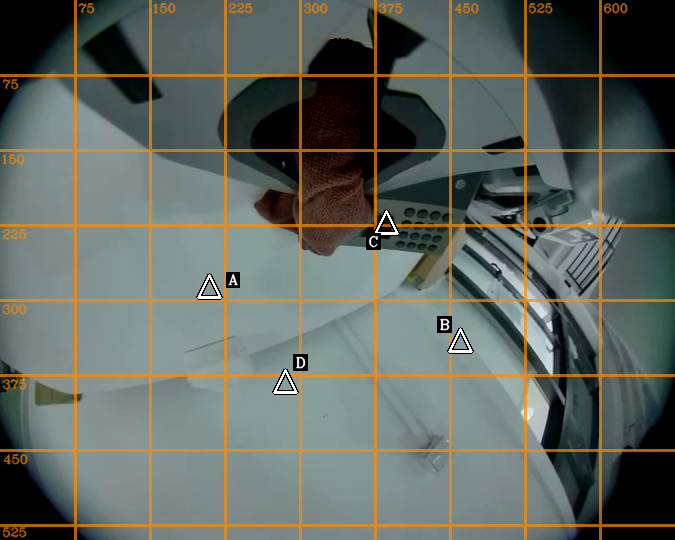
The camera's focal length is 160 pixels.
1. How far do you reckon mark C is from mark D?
43.6 centimetres
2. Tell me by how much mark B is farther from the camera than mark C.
32.7 centimetres
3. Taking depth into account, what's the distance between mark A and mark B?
74.7 centimetres
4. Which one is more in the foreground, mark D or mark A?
Mark A
